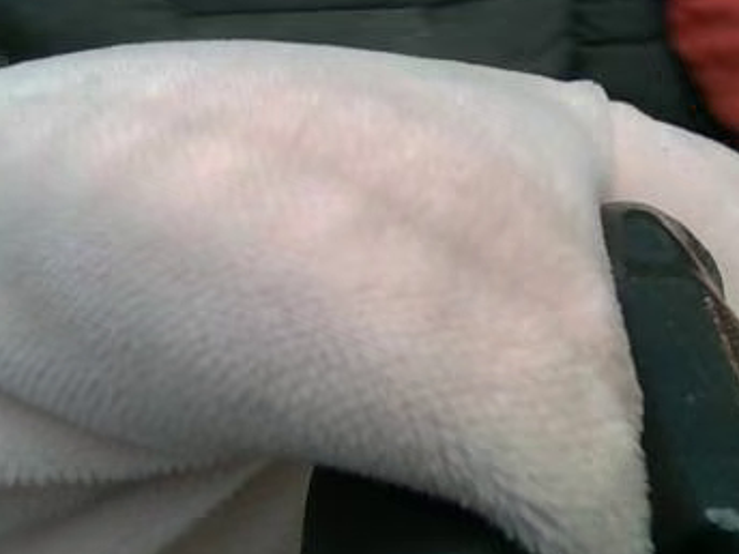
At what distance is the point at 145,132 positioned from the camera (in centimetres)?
6.7

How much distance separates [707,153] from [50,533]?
0.087 meters

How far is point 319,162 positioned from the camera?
0.063m

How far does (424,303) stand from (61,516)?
4.2cm

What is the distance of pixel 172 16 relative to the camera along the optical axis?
0.840 m

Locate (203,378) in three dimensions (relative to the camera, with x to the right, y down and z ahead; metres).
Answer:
(-0.011, 0.007, 0.058)

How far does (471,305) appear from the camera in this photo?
58 mm

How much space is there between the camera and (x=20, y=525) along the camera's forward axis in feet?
0.257

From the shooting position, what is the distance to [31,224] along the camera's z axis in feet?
0.214

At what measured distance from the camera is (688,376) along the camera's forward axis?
0.197 feet

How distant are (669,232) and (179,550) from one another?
0.054 metres

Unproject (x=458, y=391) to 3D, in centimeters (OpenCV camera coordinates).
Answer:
(0.6, 0.7, 5.5)

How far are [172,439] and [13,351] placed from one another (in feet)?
0.048

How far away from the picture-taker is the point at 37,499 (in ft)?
0.245

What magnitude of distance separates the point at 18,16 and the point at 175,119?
2.843ft

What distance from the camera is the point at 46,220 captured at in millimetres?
65

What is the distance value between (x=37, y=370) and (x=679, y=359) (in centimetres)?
4.7

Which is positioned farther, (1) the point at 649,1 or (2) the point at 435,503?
(1) the point at 649,1

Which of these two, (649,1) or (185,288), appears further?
(649,1)

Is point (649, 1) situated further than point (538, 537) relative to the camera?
Yes

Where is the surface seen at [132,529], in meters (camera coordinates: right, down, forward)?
(-0.021, 0.022, 0.077)
